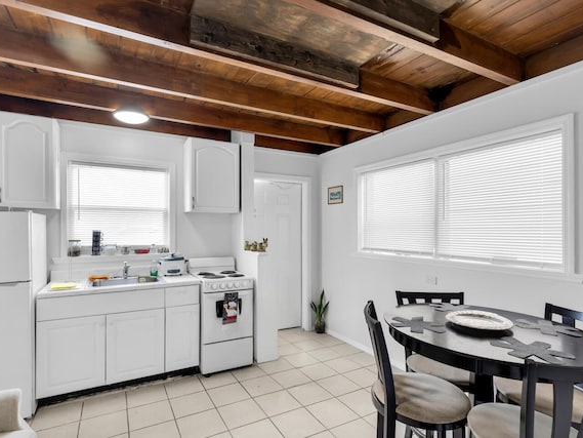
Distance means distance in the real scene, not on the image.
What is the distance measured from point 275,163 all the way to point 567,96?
3050 millimetres

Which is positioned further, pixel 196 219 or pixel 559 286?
pixel 196 219

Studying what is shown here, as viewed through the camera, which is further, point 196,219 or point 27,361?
point 196,219

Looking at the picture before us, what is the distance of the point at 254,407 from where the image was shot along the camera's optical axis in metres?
2.75

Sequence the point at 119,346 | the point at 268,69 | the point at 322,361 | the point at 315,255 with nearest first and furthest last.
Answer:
1. the point at 268,69
2. the point at 119,346
3. the point at 322,361
4. the point at 315,255

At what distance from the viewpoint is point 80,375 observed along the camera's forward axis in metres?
2.77

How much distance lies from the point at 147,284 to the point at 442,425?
8.49 feet

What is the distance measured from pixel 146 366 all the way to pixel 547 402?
9.98 feet

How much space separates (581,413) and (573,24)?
223 cm

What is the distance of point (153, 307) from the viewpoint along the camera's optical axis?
10.1 feet

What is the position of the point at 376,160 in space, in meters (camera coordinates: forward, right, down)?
(3.88, 0.99, -0.69)

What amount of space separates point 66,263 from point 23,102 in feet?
5.21

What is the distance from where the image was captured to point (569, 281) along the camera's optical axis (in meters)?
2.27

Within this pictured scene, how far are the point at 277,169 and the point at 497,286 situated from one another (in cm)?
288

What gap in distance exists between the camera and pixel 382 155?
3799 mm

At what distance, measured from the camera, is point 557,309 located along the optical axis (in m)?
2.15

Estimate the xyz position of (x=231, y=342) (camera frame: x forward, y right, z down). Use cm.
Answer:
(341, -64, 129)

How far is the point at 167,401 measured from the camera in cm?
282

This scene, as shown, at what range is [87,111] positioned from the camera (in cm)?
332

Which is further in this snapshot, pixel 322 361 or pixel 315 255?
pixel 315 255

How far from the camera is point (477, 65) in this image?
7.27 ft

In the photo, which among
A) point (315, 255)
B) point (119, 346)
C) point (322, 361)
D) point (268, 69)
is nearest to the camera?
point (268, 69)

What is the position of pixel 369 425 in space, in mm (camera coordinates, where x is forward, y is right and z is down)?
(2528, 593, 1578)
